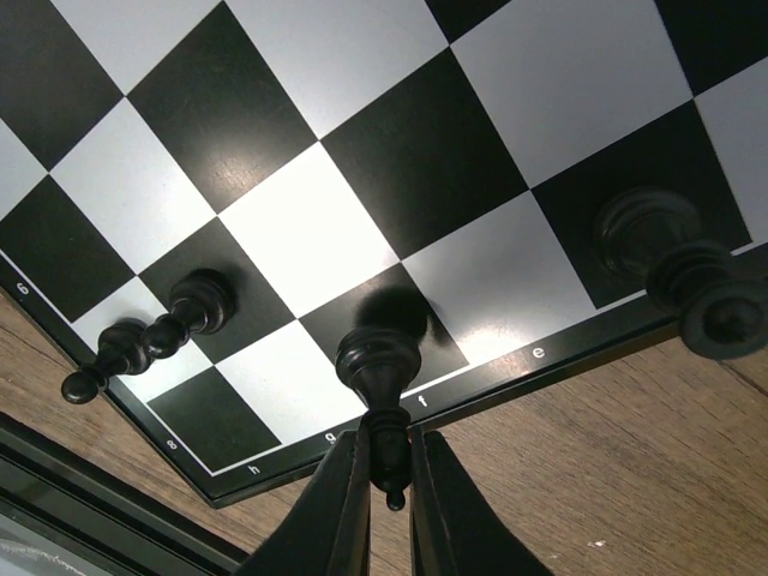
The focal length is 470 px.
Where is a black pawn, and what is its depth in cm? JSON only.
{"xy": [201, 306], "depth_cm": 11.3}
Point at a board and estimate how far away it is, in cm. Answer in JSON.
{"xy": [331, 153], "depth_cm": 9.9}
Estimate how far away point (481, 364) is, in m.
0.115
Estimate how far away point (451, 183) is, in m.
0.097
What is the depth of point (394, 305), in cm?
11.2
